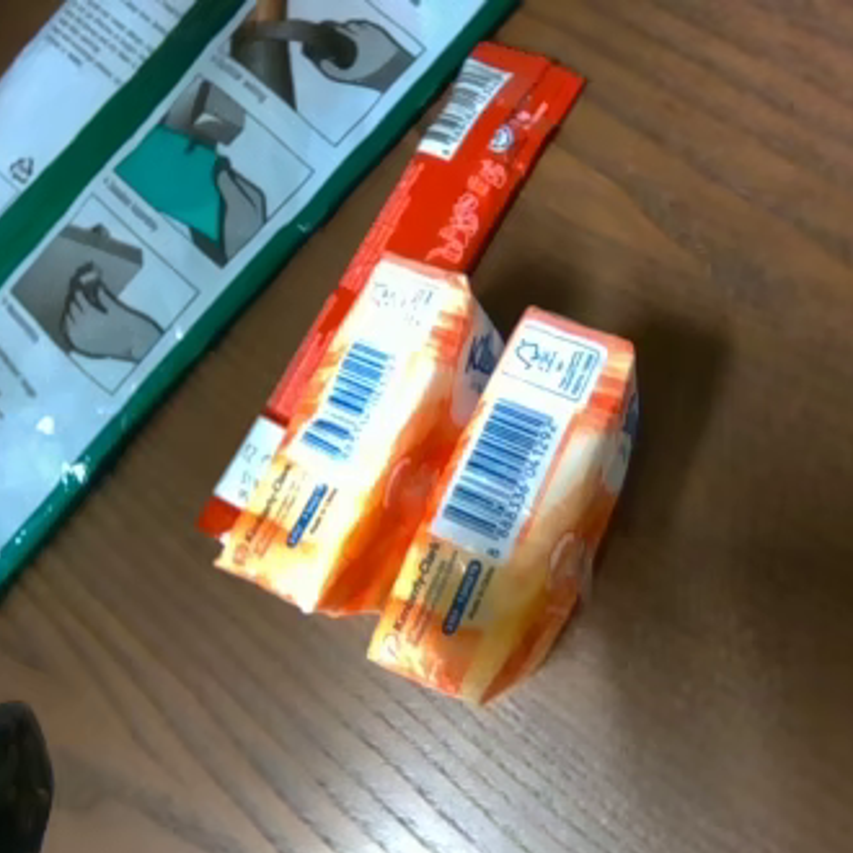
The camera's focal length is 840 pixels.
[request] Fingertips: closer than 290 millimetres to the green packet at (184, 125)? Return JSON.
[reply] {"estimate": true}
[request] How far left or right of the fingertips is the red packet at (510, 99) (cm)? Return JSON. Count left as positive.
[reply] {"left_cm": -1.4}
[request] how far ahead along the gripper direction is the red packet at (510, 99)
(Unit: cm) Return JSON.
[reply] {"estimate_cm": 17.2}
